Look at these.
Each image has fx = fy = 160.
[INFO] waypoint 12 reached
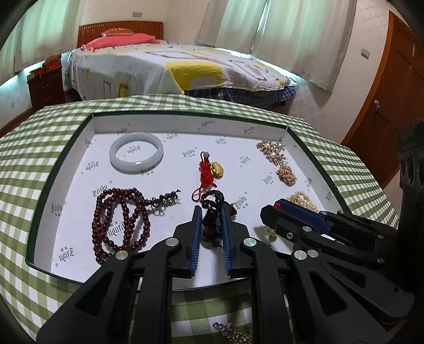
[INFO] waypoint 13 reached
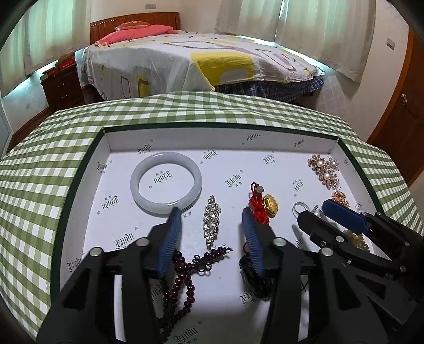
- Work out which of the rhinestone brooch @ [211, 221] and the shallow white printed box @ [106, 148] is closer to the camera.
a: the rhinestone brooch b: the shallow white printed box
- a
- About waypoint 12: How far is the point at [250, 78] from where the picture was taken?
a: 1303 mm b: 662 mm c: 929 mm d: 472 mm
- b
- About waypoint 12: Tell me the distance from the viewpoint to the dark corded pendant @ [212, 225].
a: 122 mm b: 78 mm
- a
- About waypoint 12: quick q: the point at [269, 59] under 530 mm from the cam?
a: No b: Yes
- a
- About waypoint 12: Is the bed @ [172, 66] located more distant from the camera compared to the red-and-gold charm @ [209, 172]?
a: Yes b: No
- a
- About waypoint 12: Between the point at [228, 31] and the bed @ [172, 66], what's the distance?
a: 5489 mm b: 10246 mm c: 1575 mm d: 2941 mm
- c
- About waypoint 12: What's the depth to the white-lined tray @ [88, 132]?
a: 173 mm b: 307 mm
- a
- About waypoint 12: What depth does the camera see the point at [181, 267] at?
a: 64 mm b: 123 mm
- a
